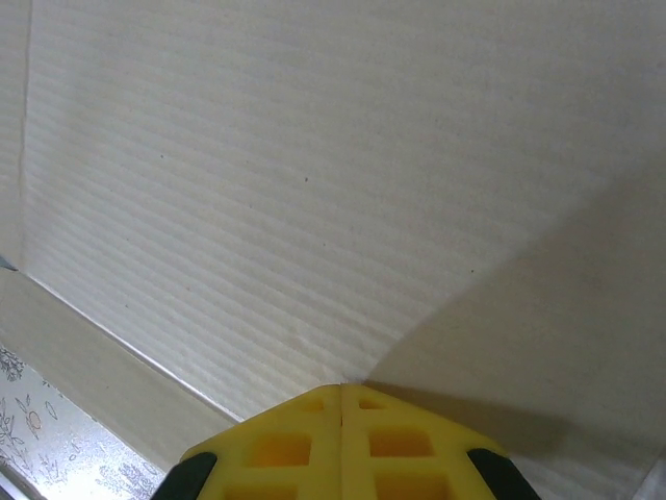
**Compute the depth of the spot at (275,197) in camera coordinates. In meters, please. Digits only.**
0.096

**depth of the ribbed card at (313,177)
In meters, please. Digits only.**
0.091

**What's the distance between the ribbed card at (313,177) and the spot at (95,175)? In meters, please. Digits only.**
0.077

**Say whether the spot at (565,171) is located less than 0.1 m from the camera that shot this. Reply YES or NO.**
YES

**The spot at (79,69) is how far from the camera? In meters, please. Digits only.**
0.120

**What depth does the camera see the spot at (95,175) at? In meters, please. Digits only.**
0.124

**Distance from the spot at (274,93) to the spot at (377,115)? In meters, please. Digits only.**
0.026

